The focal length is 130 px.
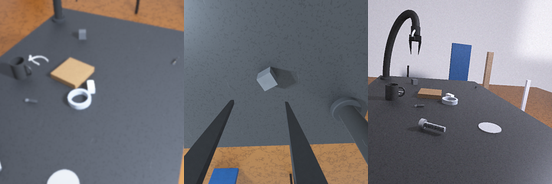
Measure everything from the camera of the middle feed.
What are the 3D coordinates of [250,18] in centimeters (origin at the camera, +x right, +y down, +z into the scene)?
(-6.0, -17.3, 30.1)

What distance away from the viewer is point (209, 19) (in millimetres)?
299

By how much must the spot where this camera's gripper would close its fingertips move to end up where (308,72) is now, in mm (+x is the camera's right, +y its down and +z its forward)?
(108, -66, 248)

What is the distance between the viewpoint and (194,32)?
0.312 metres

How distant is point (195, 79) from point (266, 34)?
253mm

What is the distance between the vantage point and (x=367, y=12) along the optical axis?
30.4 cm

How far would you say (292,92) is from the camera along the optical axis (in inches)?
16.14

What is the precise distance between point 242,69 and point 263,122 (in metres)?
0.212

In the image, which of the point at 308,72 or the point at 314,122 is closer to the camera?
the point at 308,72

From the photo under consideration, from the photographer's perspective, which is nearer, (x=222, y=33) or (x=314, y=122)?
(x=222, y=33)

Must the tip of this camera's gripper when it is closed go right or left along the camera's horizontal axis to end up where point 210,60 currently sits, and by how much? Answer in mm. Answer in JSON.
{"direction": "left", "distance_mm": 165}

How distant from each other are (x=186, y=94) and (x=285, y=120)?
345mm

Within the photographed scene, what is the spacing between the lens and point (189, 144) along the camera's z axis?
1.761 feet

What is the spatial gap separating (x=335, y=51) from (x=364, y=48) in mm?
70

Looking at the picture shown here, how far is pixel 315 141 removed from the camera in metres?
0.530

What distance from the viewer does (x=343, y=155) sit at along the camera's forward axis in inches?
71.90

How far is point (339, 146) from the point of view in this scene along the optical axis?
5.667 feet

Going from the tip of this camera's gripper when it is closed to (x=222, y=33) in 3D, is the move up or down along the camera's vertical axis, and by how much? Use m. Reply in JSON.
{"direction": "up", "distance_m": 0.156}

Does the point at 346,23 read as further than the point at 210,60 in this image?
No

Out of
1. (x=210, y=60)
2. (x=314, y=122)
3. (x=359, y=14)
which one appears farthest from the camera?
(x=314, y=122)

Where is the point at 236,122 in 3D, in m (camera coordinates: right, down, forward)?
(-0.149, 0.113, 0.472)

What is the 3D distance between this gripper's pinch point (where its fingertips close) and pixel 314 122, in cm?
39.5

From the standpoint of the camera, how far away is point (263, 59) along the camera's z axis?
35.2cm

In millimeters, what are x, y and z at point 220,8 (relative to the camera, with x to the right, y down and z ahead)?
(-127, -192, 288)

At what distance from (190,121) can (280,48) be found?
0.422 metres

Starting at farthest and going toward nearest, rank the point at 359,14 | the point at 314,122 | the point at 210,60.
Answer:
1. the point at 314,122
2. the point at 210,60
3. the point at 359,14

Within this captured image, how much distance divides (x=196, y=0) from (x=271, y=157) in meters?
1.938
